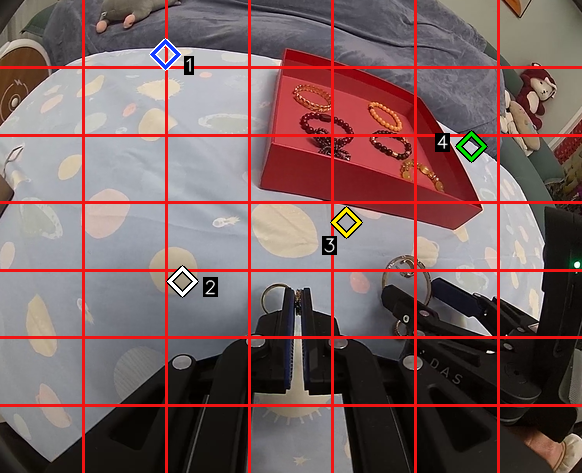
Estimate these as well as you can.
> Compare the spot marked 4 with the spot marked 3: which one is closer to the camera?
The spot marked 3
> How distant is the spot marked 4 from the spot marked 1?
68.1 cm
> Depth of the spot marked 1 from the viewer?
28.2 cm
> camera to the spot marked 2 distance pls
14.5 cm
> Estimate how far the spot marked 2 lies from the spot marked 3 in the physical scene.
14.0 cm
